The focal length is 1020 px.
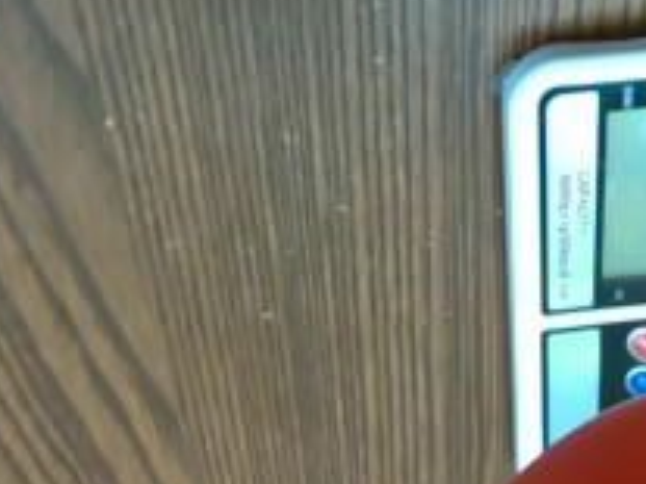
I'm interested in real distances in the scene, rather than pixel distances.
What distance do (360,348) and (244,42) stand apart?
97 mm

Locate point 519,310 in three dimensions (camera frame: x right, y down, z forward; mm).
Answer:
(54, 19, 271)

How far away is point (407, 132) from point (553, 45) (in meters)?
0.042

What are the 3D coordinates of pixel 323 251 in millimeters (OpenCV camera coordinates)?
(1, 3, 270)

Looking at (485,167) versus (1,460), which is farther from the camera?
(1,460)

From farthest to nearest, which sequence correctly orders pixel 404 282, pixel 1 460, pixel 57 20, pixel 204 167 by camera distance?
pixel 1 460
pixel 404 282
pixel 204 167
pixel 57 20

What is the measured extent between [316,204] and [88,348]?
0.074 metres

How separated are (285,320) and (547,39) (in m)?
0.103

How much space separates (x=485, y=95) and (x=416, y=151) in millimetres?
22

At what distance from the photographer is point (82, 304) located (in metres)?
0.271

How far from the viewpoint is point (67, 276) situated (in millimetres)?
267

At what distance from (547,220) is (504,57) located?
0.042m

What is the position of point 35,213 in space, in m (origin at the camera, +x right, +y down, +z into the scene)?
(-0.068, -0.006, 0.255)

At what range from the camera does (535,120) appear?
23.8 centimetres

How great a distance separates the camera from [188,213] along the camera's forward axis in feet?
0.854

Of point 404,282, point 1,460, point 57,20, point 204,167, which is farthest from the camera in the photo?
point 1,460

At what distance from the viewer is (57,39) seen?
0.232 metres

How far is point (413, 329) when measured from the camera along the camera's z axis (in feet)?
0.945

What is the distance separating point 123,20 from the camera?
0.759 ft

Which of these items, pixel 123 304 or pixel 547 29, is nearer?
pixel 547 29

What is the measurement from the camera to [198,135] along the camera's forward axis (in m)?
0.248

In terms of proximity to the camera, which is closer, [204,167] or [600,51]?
[600,51]

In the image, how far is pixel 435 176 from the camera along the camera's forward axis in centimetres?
26.1
